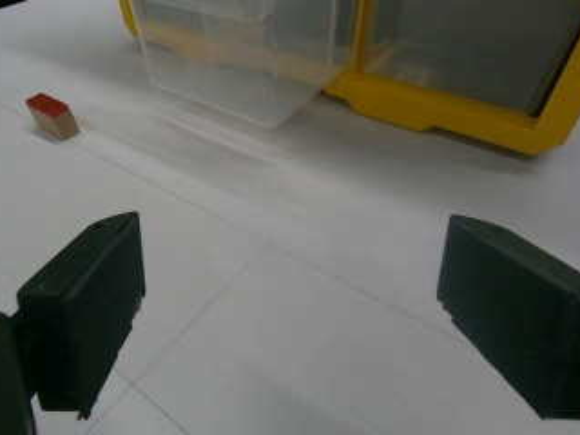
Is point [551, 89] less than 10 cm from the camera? no
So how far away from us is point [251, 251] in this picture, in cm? ~20.6 cm
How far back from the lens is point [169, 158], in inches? ~10.3 in
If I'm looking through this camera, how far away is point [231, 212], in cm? ~22.5 cm
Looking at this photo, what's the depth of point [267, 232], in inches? ~8.5 in
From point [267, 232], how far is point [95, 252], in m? ~0.145 m
